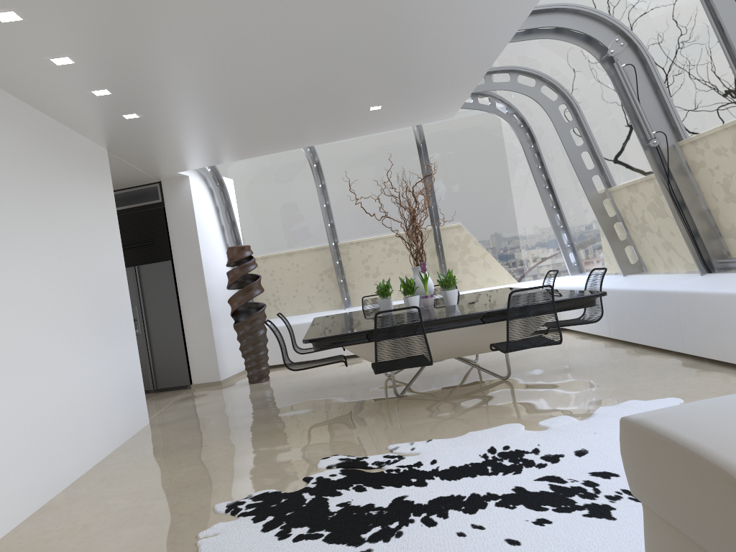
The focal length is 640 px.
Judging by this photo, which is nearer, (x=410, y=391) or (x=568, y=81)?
(x=410, y=391)

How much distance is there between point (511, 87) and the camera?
283 inches

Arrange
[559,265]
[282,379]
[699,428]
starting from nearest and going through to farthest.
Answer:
[699,428] → [282,379] → [559,265]

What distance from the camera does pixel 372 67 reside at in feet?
17.5

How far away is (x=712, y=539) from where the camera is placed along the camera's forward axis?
95cm

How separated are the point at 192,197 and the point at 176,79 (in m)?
3.96

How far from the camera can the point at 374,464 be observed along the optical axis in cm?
398

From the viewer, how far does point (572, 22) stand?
5.59m

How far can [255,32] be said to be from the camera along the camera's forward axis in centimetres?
426

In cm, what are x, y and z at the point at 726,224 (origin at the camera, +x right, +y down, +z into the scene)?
(308, -44, 548)

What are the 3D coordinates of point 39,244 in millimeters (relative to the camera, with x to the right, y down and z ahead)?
(-2465, -240, 4788)

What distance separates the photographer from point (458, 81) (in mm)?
6168

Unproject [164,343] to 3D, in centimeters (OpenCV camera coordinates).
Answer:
(-284, 95, 887)

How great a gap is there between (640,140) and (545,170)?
3.15 m

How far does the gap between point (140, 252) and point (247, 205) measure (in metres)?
1.72

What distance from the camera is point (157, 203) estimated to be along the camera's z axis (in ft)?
28.9

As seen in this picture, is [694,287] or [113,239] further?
[113,239]

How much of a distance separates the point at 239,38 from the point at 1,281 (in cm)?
224

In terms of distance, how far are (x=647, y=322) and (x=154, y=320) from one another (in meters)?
6.30

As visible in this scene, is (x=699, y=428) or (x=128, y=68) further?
(x=128, y=68)

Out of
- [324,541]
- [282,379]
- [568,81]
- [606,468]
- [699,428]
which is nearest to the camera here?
[699,428]

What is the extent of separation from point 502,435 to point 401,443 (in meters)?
0.68

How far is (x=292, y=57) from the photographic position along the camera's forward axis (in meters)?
4.82
